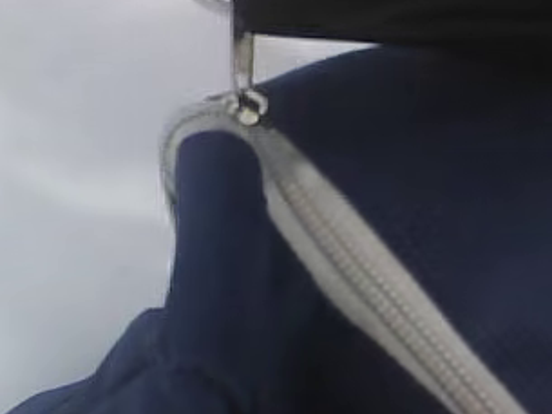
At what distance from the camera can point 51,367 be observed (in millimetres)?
350

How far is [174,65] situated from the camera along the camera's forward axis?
41.2 centimetres

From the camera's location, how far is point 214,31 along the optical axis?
0.421 metres

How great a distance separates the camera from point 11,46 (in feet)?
1.346

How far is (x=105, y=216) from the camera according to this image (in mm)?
379

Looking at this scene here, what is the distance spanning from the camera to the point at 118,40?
16.36 inches

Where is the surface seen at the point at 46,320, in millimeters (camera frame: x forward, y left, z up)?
(358, 94, -47)

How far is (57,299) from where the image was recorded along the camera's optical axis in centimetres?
36.2

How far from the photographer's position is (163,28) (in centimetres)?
42.0

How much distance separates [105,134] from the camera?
395mm
